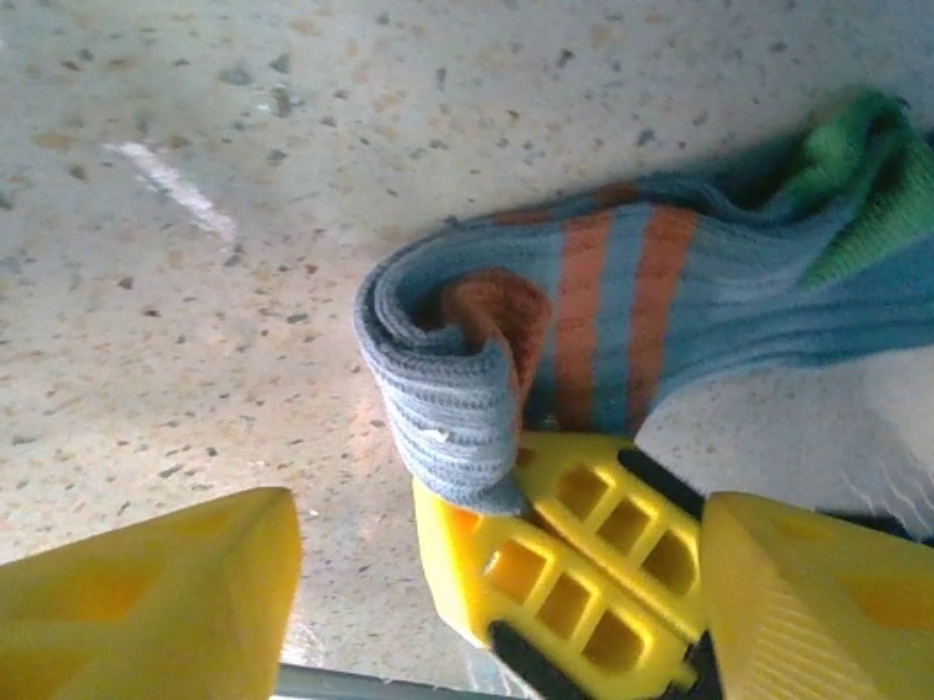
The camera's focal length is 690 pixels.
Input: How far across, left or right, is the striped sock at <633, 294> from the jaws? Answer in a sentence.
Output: The side offset from the fingertips to the striped sock at <633, 294> works out to 0.029 m to the right.
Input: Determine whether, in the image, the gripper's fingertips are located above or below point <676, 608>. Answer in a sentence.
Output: In the image, the gripper's fingertips are above point <676, 608>.
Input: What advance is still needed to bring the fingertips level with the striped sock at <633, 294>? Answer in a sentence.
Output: The approach depth from the fingertips to the striped sock at <633, 294> is about 0.065 m.
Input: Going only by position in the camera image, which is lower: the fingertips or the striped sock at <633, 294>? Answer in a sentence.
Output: The fingertips are lower in the camera image.
